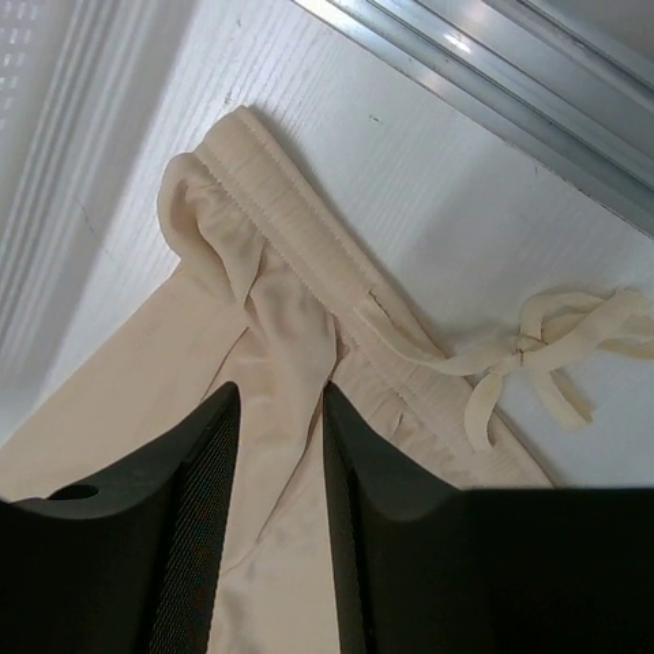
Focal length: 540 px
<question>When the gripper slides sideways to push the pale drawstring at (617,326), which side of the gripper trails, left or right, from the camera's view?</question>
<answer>left</answer>
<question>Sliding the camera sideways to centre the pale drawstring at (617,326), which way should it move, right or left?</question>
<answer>right</answer>
